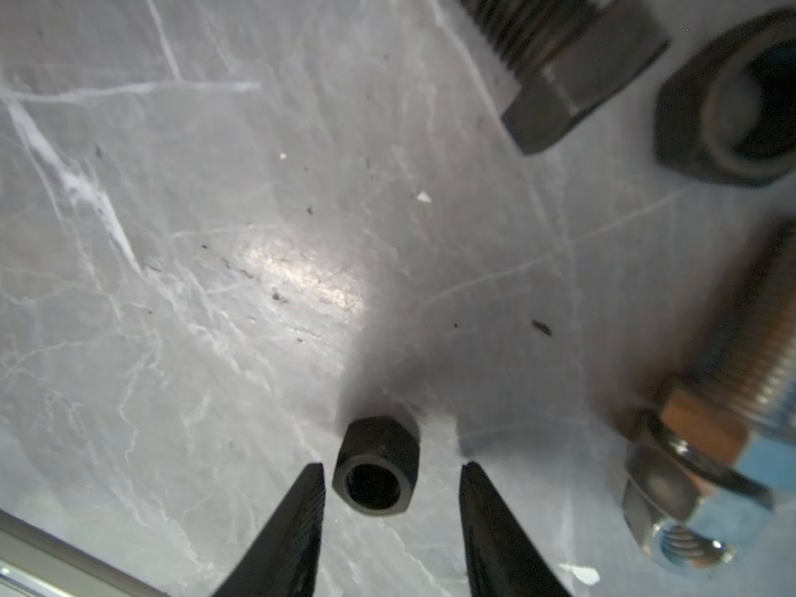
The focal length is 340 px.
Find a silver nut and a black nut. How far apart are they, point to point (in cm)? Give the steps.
Silver nut: pixel (716, 502), depth: about 6.9 cm
Black nut: pixel (377, 463), depth: about 9.1 cm
Difference across the image: about 7.1 cm
Depth difference = 9.1 - 6.9 = 2.2 cm
Straight-line distance = sqrt(difference across the image^2 + depth difference^2) = sqrt(7.1^2 + 2.2^2) = 7.4 cm
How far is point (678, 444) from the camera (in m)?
0.075
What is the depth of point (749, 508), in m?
0.068
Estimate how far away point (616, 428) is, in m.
0.093
